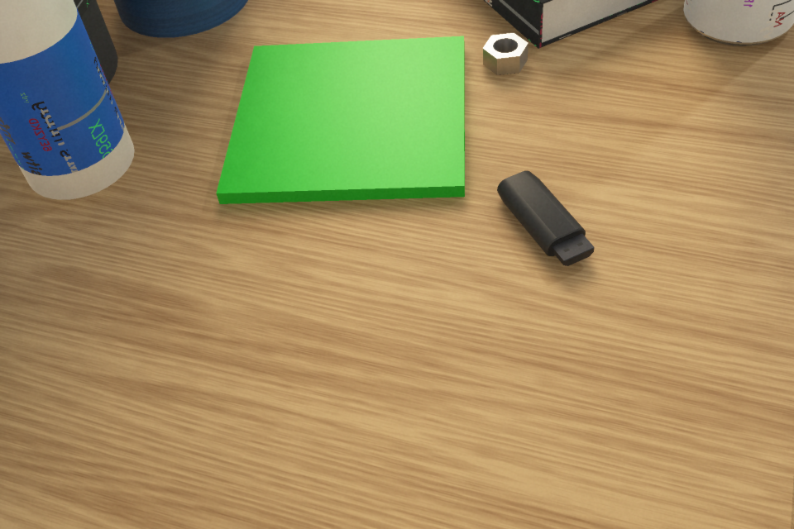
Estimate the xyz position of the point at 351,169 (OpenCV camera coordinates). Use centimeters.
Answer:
(-2.0, -4.2, 38.8)

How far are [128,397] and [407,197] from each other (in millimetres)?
141

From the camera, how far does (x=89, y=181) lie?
39.8cm

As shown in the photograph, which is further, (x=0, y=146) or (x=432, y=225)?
(x=0, y=146)

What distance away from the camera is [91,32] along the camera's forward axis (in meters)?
0.437

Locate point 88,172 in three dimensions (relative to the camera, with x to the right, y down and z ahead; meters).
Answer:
(-0.138, -0.041, 0.394)

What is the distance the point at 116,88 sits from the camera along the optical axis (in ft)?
1.490

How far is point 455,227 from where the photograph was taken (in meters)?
0.369

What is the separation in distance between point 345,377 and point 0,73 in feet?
0.598

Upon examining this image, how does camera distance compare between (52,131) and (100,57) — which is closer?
(52,131)

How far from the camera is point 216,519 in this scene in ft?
0.960

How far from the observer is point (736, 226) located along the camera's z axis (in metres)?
0.356

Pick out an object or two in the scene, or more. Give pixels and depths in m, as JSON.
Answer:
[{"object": "tile", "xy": [349, 122], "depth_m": 0.409}]

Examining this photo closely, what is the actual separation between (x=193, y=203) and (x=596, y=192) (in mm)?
176

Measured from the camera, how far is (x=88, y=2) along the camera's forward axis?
1.424 ft

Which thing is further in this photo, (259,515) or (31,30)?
(31,30)

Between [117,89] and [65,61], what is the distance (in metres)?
0.096

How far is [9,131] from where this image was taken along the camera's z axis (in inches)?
14.75
